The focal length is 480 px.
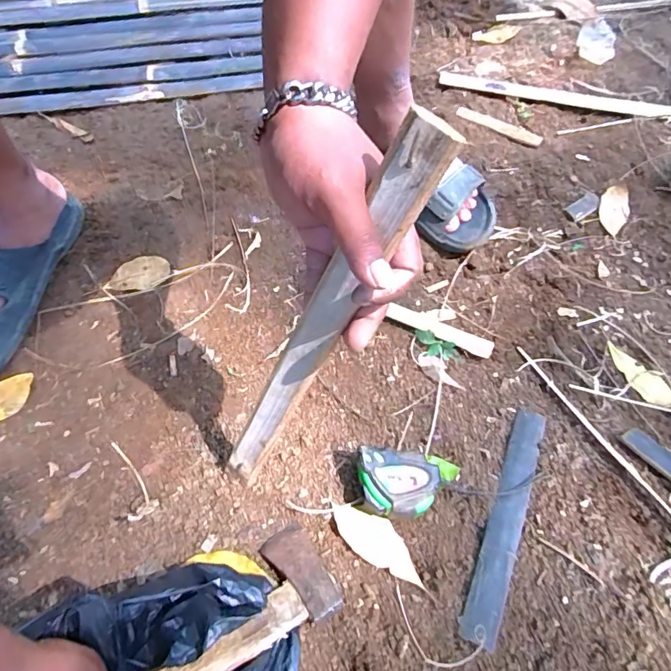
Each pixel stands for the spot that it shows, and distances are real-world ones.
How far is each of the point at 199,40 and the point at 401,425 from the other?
75.7 cm

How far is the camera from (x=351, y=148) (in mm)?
263

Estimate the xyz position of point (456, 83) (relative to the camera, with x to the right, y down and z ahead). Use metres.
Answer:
(0.206, -0.431, 0.826)

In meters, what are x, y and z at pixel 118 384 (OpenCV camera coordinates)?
(-0.258, 0.058, 0.570)

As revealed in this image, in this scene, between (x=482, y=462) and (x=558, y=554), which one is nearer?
(x=558, y=554)

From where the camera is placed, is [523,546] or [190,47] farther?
[190,47]

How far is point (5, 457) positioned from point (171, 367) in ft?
0.651

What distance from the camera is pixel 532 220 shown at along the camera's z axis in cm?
70.7

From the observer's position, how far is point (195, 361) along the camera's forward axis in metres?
0.586

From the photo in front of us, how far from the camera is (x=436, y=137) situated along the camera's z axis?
0.234 meters

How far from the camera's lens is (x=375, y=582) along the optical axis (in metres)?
0.460

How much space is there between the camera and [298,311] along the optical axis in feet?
2.049

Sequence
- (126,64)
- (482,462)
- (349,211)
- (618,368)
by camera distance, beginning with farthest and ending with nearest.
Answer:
(126,64) → (618,368) → (482,462) → (349,211)

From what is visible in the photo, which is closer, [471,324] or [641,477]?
[641,477]

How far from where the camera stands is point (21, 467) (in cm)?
52.4

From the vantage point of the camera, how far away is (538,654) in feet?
1.369

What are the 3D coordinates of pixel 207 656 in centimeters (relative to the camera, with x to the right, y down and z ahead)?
(-10.6, 26.5, 40.1)

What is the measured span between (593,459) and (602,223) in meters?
0.370

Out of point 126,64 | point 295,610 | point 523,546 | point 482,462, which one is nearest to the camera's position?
point 295,610

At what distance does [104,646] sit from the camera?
36.8cm

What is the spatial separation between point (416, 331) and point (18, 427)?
0.473 m

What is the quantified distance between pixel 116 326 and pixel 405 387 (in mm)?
370

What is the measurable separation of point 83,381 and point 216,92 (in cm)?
51.4
